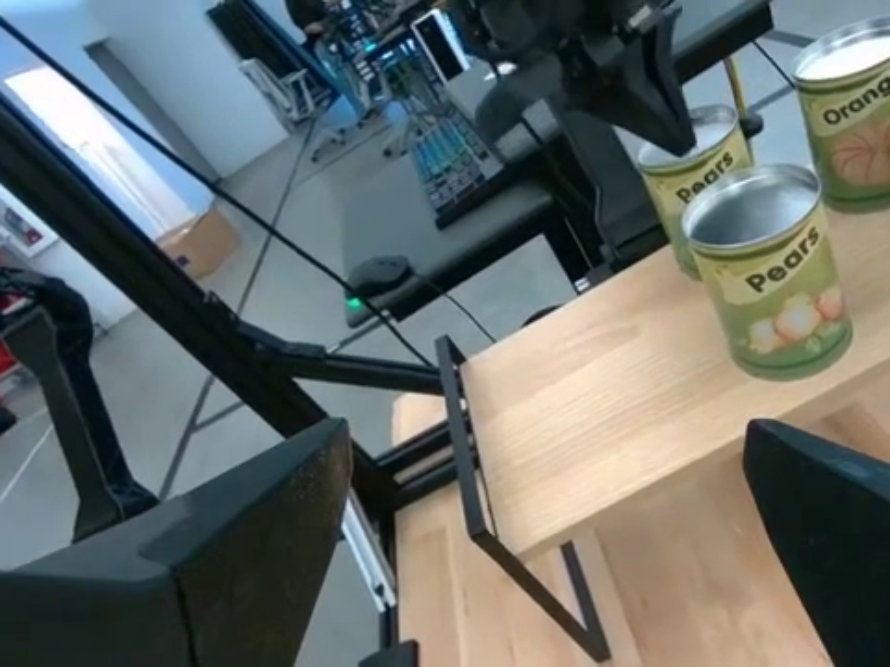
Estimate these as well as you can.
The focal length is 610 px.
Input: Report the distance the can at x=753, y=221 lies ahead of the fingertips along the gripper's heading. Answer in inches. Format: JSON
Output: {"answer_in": 7.8}
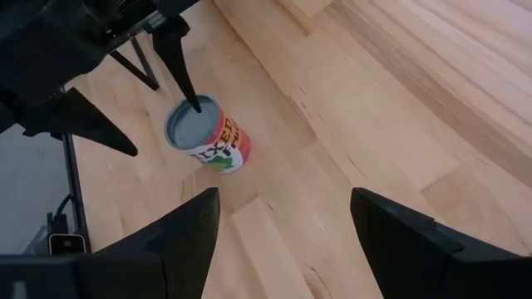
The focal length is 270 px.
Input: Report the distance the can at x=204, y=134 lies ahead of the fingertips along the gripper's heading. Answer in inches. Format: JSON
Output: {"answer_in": 6.3}
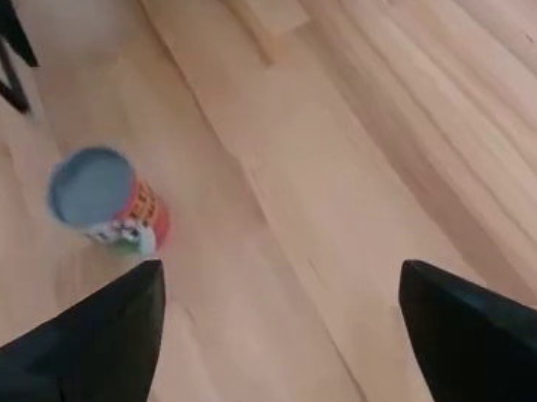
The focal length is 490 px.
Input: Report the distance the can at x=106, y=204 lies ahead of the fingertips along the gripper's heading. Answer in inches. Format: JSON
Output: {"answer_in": 8.5}
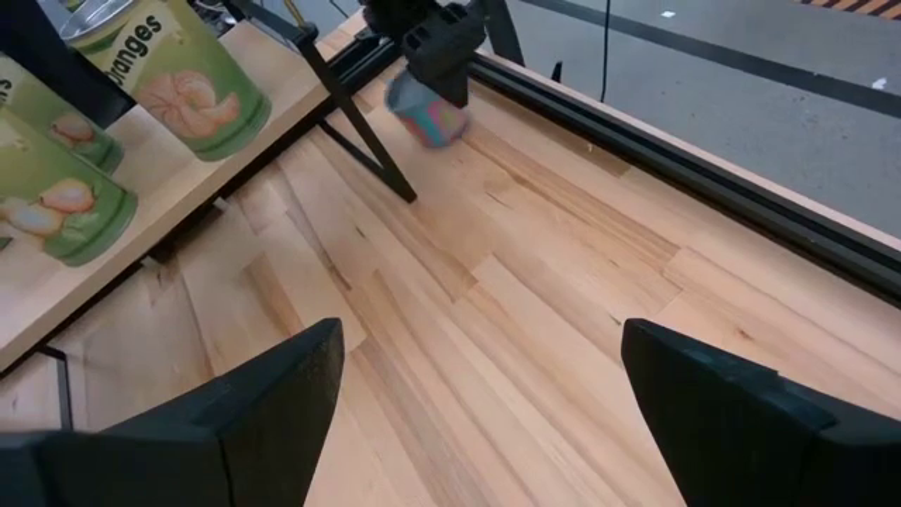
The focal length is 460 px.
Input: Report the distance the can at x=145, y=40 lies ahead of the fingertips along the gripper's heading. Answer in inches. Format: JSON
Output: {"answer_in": 7.3}
